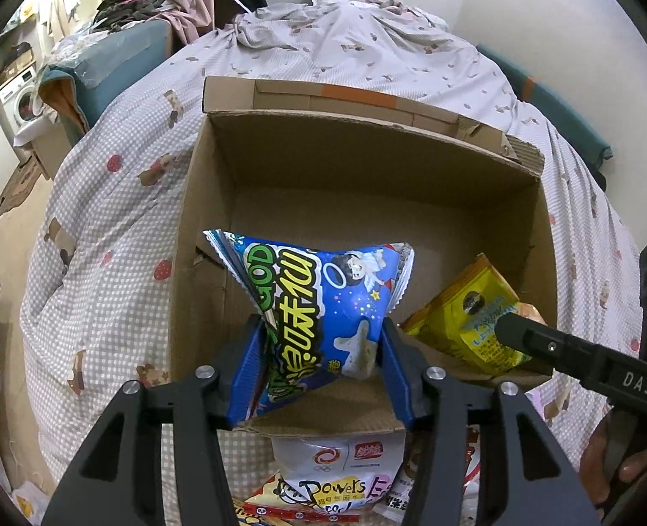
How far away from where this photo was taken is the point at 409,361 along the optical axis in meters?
0.084

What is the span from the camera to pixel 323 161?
190mm

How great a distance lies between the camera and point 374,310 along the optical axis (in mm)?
106

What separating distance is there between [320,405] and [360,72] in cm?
72.2

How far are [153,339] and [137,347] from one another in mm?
19

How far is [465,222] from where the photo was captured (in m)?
0.261

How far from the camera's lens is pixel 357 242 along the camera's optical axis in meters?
0.240

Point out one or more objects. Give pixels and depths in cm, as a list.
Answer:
- checked bedspread (119, 247): 22.7 cm
- blue snack bag (318, 311): 10.1 cm
- yellow snack bag (474, 315): 13.2 cm
- open cardboard box (360, 163): 19.0 cm

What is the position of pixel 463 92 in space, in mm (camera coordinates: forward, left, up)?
(541, -398, 475)

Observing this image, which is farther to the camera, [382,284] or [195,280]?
[195,280]

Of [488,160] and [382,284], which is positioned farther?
[488,160]

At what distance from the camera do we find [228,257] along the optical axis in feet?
0.344

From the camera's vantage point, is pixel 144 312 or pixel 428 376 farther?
pixel 144 312

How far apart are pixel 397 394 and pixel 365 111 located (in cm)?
32.2

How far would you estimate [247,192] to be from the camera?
0.231 meters

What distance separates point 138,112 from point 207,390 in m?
0.403

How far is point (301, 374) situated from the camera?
103 millimetres

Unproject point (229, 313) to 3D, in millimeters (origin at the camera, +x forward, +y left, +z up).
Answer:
(209, 80, -43)
